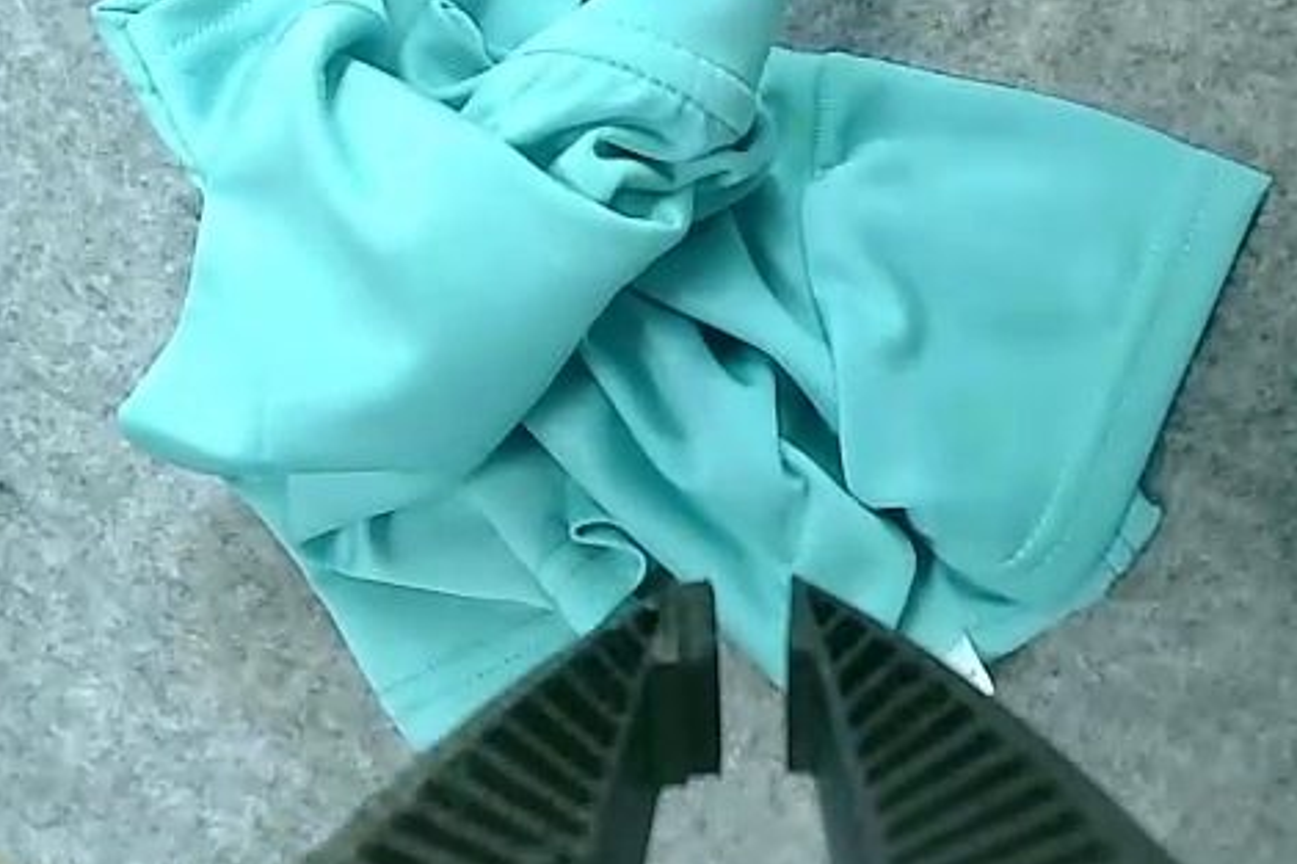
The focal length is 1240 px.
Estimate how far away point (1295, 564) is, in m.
0.27
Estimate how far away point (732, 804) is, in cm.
28.1
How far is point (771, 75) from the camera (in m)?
0.28
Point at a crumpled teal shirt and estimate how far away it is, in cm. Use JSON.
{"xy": [545, 269], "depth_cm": 21.6}
